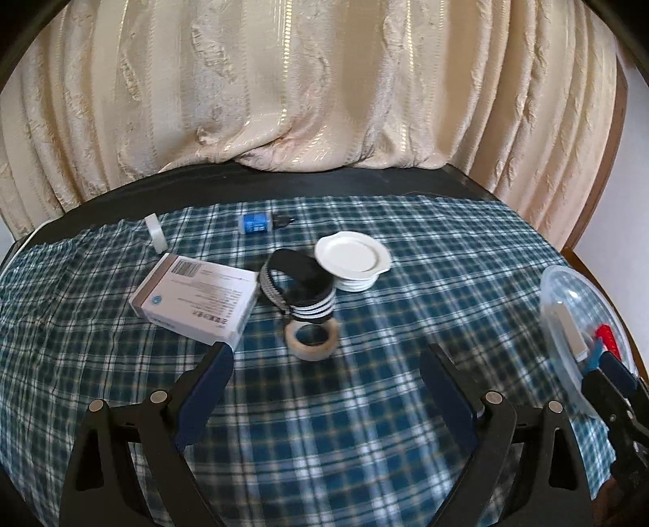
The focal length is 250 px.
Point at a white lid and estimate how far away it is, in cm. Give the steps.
Location: (352, 260)
Edge pixels: (315, 253), (390, 258)
Size in pixels = √((390 - 315)² + (258 - 253)²) = 75 px
True size ≈ 6.5 cm
Depth = focal length × true size / size in pixels = 250 × 6.5 / 75 = 21.7 cm
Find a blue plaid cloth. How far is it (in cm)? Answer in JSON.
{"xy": [405, 284], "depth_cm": 22.2}
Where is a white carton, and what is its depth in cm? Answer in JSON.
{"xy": [196, 300], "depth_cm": 16.6}
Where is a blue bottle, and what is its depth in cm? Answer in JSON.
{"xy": [254, 224], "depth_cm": 24.6}
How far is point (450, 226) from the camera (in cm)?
30.3
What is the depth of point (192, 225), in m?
0.27
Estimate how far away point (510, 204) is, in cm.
70.7
